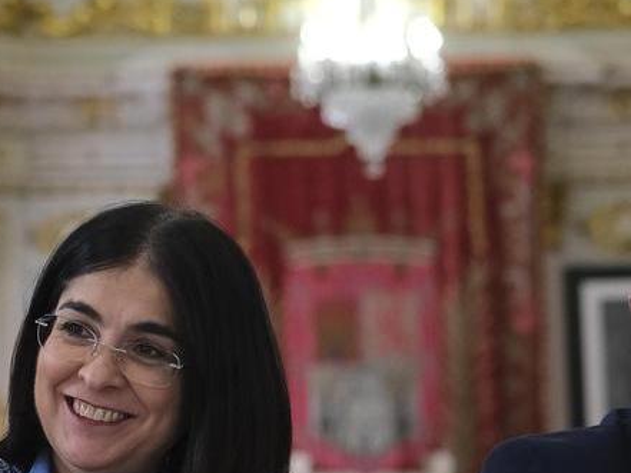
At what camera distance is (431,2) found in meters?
15.3

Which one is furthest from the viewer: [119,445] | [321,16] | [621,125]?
[621,125]

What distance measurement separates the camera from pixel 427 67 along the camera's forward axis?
1271 cm

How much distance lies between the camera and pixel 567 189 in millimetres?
15316

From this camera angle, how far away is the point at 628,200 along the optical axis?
601 inches

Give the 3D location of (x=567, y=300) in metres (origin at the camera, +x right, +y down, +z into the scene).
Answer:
(1.64, 0.42, 15.08)

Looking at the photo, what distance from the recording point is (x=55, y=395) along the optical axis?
288 cm

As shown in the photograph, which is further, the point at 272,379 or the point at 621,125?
the point at 621,125

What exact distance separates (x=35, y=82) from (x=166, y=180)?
3.52ft

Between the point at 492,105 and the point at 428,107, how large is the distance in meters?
0.43

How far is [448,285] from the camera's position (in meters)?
14.8

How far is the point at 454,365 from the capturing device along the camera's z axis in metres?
14.7

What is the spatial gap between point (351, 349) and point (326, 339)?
169 millimetres

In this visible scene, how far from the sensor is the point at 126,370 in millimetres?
2856

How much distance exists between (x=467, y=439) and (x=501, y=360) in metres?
0.54

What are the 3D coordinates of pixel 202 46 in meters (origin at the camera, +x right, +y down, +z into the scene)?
(-0.75, -1.26, 15.44)

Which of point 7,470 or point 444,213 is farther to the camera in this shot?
point 444,213

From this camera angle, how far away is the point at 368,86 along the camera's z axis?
1255 centimetres

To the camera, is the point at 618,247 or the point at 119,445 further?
the point at 618,247

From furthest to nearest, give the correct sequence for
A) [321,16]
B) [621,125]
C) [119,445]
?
[621,125]
[321,16]
[119,445]

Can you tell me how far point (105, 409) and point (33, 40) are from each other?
41.9 ft

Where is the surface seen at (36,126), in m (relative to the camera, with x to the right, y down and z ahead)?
(-1.85, -0.73, 15.46)

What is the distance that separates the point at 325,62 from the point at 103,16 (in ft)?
10.4
